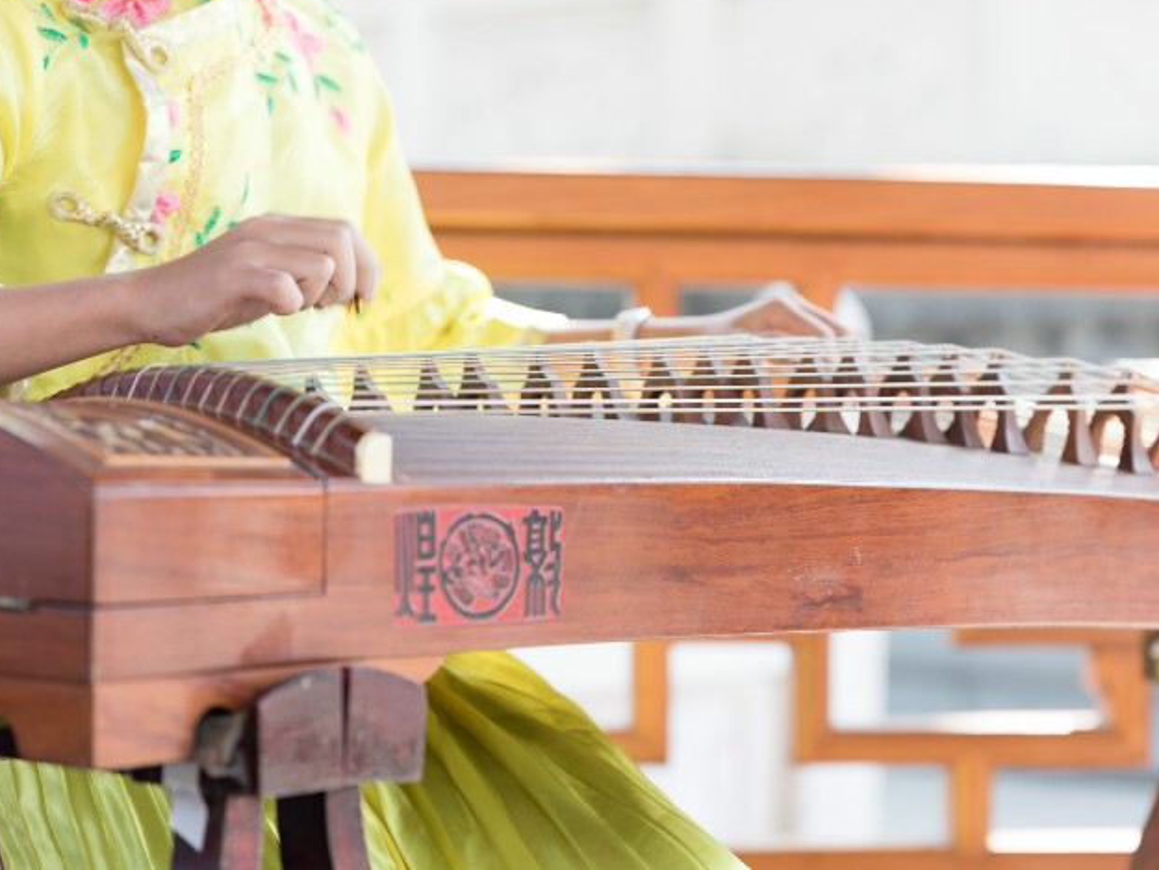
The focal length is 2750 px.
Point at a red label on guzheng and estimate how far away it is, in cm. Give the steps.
Position in the image: (477, 564)
Opposite edges: (395, 572), (560, 557)
Apparent span = sqrt((560 - 395)^2 + (572 - 557)^2) = 166 px
Physical span: about 11.0 cm
Distance from the camera = focal length * physical span / apparent span = 2750 * 11.0 / 166 = 182.2 cm
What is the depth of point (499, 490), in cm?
183.7
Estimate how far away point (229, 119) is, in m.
2.429
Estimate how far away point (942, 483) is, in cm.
207.9
